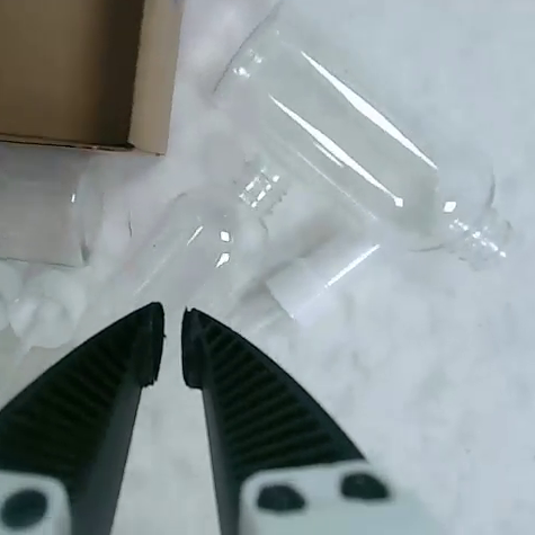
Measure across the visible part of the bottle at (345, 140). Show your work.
Real size ≈ 12.5 cm
Edges: (238, 52), (493, 263)
Size in pixels = √((493 − 238)² + (263 − 52)²) = 331 px
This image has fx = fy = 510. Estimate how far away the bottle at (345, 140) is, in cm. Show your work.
Depth = focal length × real size ÷ size in pixels = 510 × 12.5 ÷ 331 = 19.3 cm
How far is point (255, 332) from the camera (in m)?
0.210
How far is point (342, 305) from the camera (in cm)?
20.3
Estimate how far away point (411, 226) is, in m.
0.196
